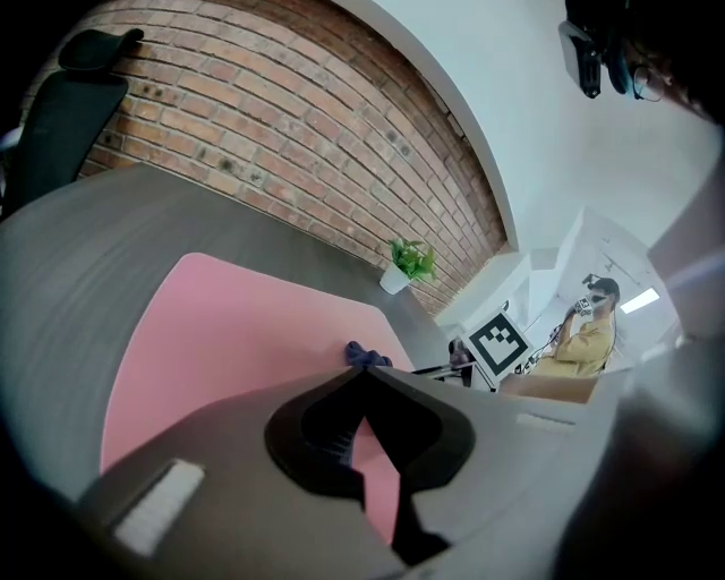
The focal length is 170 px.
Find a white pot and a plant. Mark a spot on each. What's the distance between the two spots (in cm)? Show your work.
White pot: pixel (393, 281), depth ≈ 60.4 cm
Plant: pixel (416, 263), depth ≈ 60.6 cm
Offset across the image ≈ 10.8 cm
Depth offset = 60.6 − 60.4 = 0.2 cm
Distance = √(offset across the image² + depth offset²) = √(10.8² + 0.2²) = 10.8 cm
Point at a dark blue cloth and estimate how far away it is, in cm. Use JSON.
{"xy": [358, 357], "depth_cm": 24.7}
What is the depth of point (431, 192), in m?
0.64
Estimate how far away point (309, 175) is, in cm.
46.8
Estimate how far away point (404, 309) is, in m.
0.60
